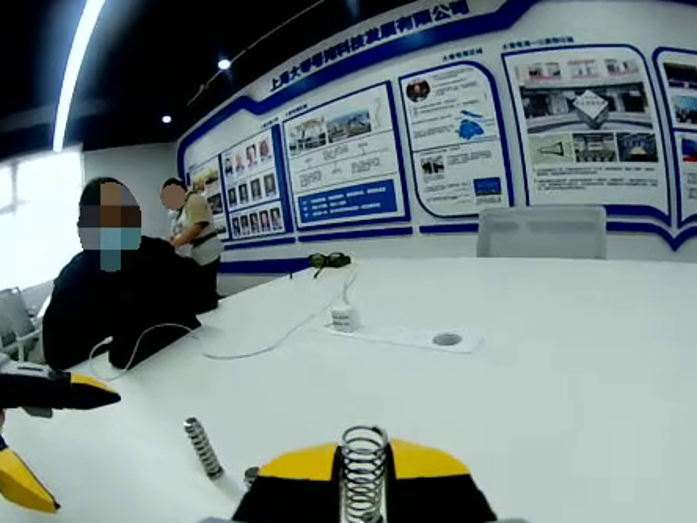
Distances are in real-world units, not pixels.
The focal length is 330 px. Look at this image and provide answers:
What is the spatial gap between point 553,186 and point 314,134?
1.951m

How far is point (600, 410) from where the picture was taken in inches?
8.30

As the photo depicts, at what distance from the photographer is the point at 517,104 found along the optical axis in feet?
5.552

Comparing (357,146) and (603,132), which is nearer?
(603,132)

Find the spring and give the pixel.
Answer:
[360, 473]

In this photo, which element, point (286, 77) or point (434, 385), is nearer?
point (434, 385)

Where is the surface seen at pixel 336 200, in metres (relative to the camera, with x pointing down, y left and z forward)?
(-0.515, 0.101, 2.741)

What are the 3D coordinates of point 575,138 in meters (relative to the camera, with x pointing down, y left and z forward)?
(-0.763, -1.324, 1.525)

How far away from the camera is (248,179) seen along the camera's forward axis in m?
3.412

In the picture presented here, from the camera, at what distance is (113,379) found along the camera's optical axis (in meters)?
0.433

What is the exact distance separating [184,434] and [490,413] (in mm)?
311

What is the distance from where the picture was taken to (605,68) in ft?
4.141

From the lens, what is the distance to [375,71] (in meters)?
2.229

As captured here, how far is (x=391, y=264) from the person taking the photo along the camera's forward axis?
1.051m

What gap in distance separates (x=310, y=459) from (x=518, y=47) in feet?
7.636

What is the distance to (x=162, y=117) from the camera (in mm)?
3652

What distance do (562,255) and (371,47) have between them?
2.203m

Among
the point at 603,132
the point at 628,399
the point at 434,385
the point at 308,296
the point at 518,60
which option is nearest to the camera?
the point at 628,399
